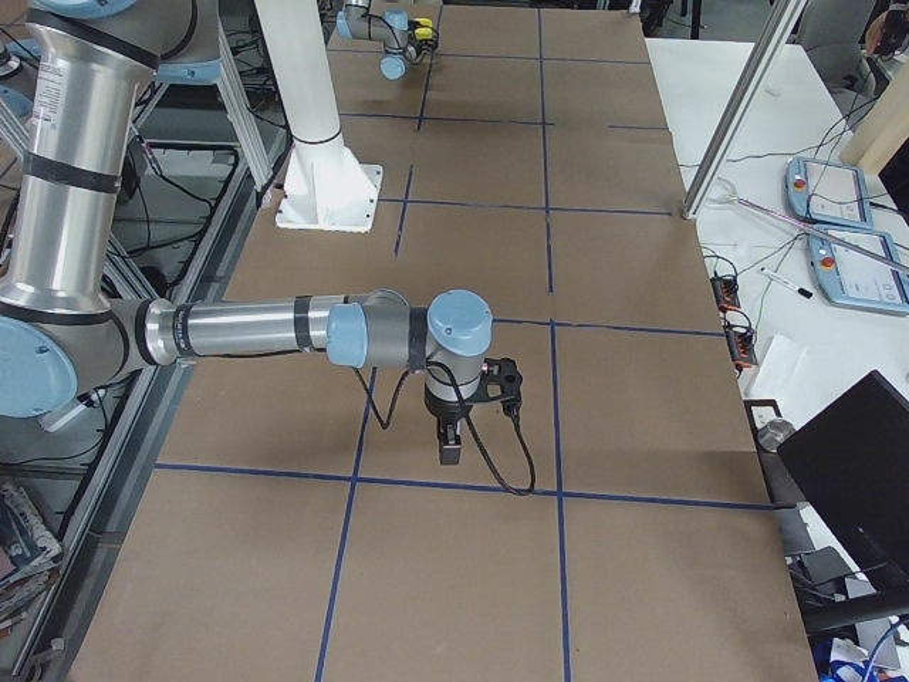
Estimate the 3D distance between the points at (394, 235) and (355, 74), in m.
0.83
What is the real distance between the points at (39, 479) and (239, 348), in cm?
158.2
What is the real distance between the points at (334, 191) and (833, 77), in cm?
251.3
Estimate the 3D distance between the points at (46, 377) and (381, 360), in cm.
35.4
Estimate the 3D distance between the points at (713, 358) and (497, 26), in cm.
160.3
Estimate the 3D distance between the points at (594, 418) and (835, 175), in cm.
138.3
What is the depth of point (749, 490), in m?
1.01
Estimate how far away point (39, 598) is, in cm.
154.0
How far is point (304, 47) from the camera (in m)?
1.09
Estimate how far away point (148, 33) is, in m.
0.55
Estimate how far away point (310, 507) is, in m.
0.99
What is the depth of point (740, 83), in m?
1.14
